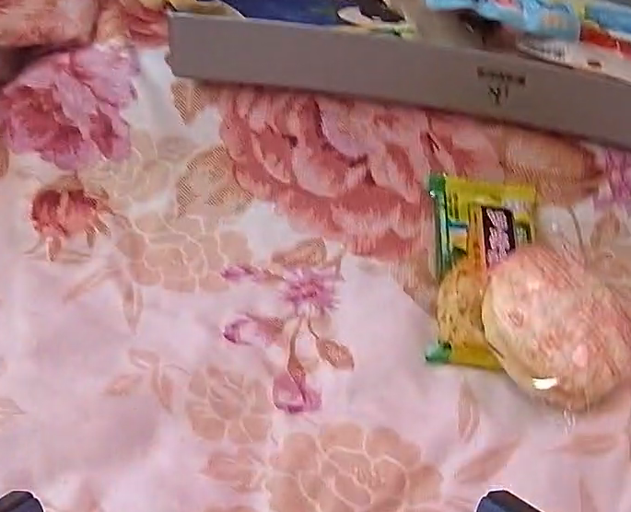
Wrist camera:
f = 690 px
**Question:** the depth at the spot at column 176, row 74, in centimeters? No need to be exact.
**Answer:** 35 cm

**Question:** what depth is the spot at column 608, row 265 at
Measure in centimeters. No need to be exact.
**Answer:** 35 cm

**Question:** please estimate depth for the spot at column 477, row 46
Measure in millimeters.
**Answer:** 336 mm

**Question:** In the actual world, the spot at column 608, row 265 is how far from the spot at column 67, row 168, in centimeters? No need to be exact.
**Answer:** 29 cm

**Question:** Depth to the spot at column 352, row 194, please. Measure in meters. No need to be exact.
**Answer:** 0.35 m

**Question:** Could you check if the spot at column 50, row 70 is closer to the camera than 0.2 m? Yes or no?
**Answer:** no

